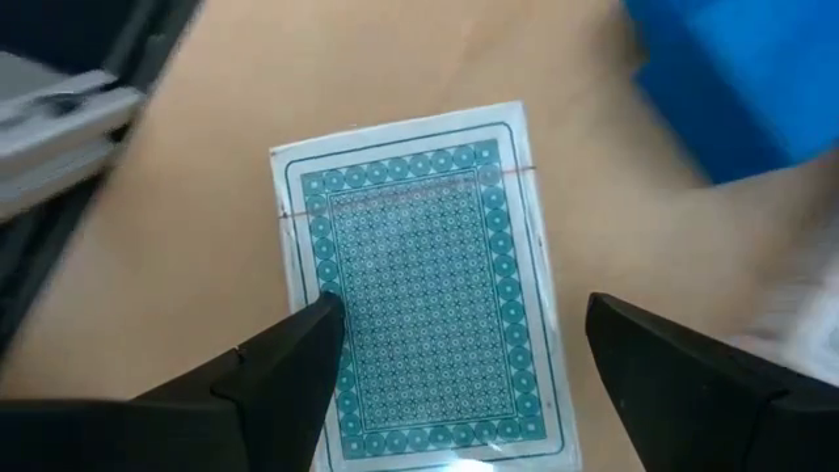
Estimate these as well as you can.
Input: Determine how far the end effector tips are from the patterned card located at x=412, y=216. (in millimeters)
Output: The Euclidean distance from the gripper fingertips to the patterned card located at x=412, y=216 is 32 millimeters.
